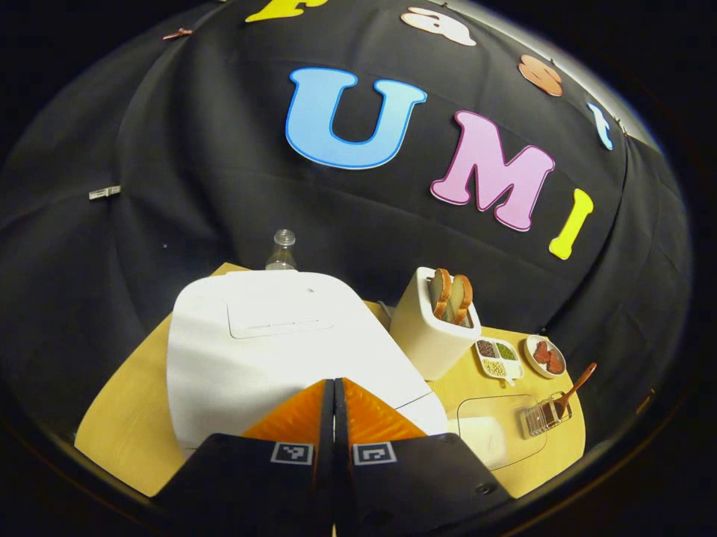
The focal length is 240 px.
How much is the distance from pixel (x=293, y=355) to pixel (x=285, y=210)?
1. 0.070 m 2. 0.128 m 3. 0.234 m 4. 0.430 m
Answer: 4
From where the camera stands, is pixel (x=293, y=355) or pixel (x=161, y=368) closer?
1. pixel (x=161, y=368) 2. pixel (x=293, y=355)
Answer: 2
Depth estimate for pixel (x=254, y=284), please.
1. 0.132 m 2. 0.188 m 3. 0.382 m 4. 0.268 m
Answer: 4
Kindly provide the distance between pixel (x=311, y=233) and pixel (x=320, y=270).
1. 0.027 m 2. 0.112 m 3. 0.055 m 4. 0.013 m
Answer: 2
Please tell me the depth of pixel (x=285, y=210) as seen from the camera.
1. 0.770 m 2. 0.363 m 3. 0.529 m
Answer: 3
